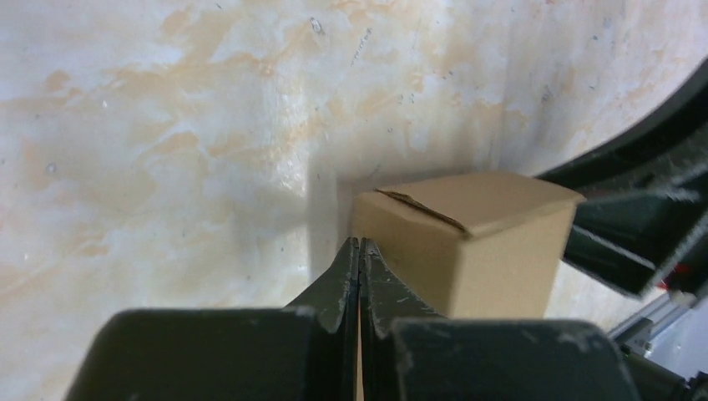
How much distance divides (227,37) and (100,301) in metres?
0.10

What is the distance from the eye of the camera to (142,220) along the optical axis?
4.97 inches

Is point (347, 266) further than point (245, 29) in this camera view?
No

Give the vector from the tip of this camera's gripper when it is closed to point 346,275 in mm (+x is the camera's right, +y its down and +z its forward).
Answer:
(-4, 1, -49)

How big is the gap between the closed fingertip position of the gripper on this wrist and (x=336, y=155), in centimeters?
4.3

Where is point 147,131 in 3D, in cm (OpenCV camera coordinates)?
(-7.1, -2.3, 12.0)

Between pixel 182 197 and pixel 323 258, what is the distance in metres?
0.07

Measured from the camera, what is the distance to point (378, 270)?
0.10 metres

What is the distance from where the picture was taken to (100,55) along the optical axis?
108 millimetres

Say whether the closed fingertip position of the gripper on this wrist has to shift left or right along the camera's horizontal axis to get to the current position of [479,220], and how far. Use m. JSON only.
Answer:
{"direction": "right", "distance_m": 0.045}

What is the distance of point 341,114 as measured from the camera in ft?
0.52

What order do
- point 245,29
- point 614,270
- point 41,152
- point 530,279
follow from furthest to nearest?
point 614,270 → point 530,279 → point 245,29 → point 41,152

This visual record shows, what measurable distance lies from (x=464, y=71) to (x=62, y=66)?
169 millimetres

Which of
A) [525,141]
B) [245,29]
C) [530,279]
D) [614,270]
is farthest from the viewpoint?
[525,141]

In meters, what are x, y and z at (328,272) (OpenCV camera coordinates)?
(-0.009, 0.021, 0.103)

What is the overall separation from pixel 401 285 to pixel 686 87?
0.599 ft

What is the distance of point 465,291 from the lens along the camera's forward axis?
13.4 centimetres

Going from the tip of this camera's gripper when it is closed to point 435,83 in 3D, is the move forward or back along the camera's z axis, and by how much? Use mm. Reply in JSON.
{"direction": "forward", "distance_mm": 32}

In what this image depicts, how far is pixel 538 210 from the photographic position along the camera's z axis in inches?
6.06

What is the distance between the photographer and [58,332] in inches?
4.77

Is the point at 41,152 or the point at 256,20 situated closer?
the point at 41,152

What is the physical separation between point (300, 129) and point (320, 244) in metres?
0.05

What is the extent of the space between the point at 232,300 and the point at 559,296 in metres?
0.29

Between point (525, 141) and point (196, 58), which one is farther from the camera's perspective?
point (525, 141)

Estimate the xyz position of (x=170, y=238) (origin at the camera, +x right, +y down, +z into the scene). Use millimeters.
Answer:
(-70, 14, 133)

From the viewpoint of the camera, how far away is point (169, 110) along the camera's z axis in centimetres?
12.2

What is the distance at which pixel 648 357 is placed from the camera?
0.50 meters
